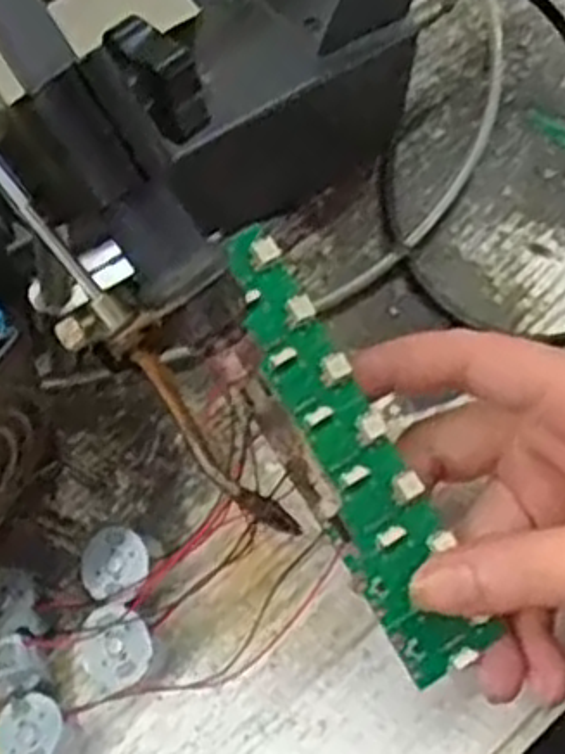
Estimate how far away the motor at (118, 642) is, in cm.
33.0
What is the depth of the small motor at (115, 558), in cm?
34.0
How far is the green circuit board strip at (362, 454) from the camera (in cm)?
30.9
